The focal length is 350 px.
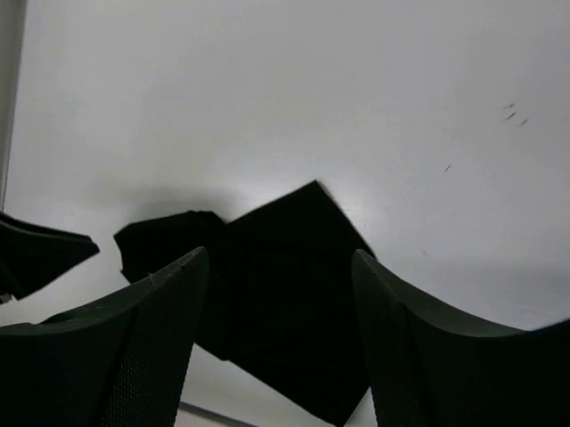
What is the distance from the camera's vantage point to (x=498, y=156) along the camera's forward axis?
0.370 meters

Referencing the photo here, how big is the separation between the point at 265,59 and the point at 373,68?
146 millimetres

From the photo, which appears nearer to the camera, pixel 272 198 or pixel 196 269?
pixel 196 269

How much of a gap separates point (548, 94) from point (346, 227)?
0.252m

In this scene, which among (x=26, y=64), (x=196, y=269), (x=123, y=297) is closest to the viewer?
(x=123, y=297)

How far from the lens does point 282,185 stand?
45.2 cm

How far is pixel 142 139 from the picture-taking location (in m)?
0.534

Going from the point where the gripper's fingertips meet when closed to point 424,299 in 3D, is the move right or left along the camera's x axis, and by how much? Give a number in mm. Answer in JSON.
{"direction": "right", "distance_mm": 41}

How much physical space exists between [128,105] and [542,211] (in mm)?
573

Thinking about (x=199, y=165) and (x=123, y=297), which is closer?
(x=123, y=297)

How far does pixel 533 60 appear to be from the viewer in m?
0.362

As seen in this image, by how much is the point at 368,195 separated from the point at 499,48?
211 millimetres

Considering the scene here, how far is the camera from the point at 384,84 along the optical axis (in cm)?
41.3

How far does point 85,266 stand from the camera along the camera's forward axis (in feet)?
1.850

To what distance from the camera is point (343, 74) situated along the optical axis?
43.0 centimetres

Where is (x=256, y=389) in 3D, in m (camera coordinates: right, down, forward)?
(-0.045, 0.229, 0.451)

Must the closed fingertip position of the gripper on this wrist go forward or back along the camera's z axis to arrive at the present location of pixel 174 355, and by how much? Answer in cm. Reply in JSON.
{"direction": "back", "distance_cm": 4.1}

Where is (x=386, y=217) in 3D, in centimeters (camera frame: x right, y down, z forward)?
(11.0, 0.6, 40.7)

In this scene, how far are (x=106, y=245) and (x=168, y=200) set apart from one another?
0.450ft

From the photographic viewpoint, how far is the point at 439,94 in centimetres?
39.2

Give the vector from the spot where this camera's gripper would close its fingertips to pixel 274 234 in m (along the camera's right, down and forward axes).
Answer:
(-0.016, 0.009, 0.297)

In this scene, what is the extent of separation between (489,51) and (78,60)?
622mm

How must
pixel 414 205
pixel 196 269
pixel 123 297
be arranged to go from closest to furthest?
pixel 123 297 < pixel 196 269 < pixel 414 205

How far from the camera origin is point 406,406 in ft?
0.259

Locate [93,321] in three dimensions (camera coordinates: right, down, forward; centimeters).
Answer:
(-4.3, 2.3, 7.5)

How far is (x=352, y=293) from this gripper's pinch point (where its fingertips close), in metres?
0.272

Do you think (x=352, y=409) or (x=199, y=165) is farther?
(x=199, y=165)
